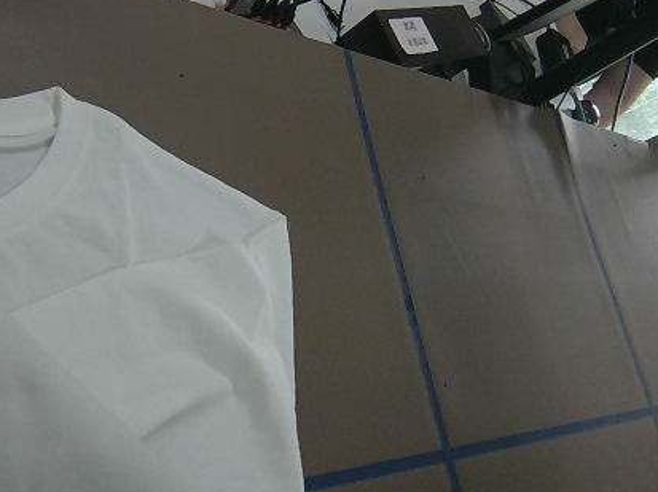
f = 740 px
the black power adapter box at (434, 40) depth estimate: 0.937 metres
